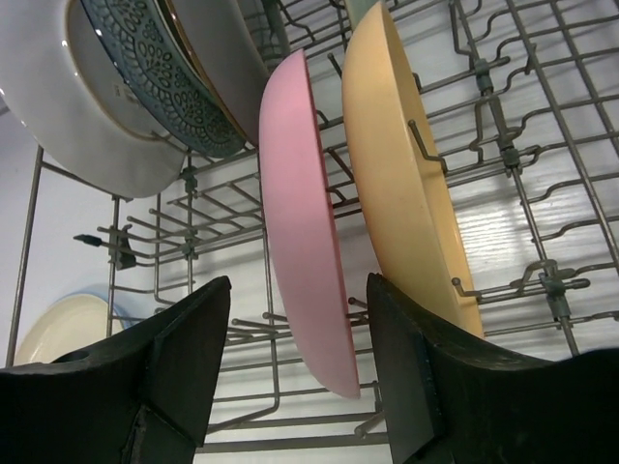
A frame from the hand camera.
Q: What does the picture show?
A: A dark two-fingered gripper is positioned over a wire dish rack holding several colourful dishes.
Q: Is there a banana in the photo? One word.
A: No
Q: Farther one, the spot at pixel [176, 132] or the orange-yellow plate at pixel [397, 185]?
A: The spot at pixel [176, 132]
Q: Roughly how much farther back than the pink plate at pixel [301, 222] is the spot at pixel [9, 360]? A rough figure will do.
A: 0.13 meters
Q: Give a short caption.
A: Gripper above a dish rack
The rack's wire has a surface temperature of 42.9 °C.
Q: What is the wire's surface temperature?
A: 42.9 °C
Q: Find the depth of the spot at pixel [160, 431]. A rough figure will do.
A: 0.08 meters
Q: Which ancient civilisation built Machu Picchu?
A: The Inca
